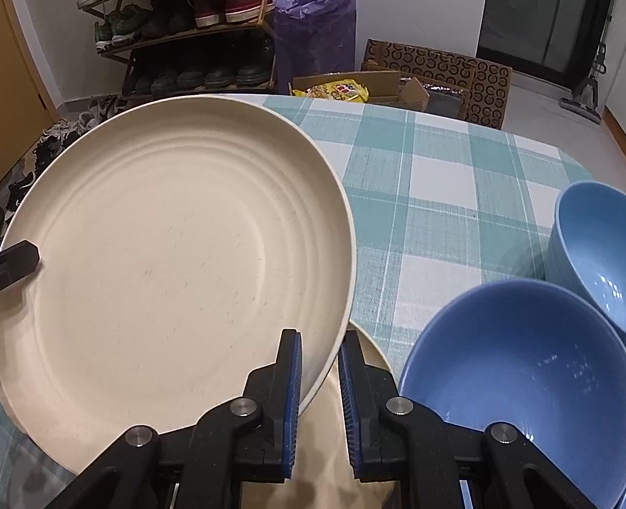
Tell me how far into the scene the surface at (187, 296) sits, measured from the camera. (in cm)
about 14.9 cm
How far is the surface at (288, 390) from where the picture was taken? (in cm)
about 8.6 cm
If I'm looking through this camera, how far away is the surface at (206, 214)? (in cm)
about 16.6 cm
Would you say the surface at (137, 61) sits under 50 cm away from the camera? Yes or no?
no
Roughly how far is the surface at (288, 390) from the surface at (206, 214) in the actual scene? (in cm)
about 10.9 cm
What's the 3D distance the surface at (333, 388) to the surface at (187, 296)? (in cm)
about 13.0 cm
Which has the larger depth value, the surface at (155, 35) or the surface at (327, 461)?
the surface at (155, 35)
